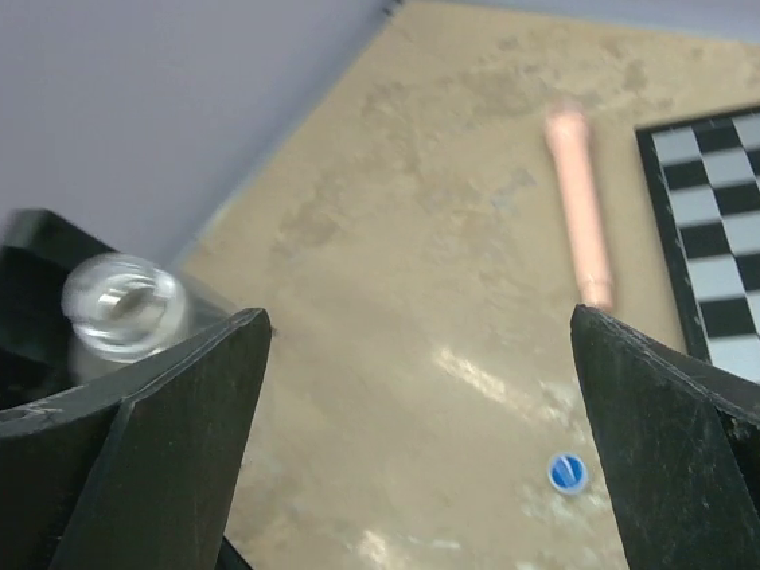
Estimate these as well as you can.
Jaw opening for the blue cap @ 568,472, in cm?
2.8
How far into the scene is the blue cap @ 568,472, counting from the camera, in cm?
40.1
